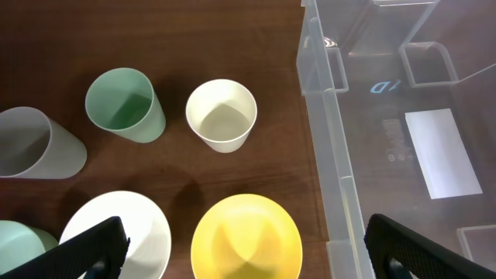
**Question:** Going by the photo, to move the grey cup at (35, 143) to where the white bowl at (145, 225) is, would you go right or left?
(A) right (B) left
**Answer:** (A)

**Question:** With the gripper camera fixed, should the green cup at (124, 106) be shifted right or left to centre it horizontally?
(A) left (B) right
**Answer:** (B)

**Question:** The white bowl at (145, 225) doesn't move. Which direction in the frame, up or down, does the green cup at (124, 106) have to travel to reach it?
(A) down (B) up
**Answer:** (A)

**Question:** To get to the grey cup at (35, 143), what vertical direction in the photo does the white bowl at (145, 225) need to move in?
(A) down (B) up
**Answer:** (B)

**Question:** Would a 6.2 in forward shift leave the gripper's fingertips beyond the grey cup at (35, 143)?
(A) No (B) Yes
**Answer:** (A)

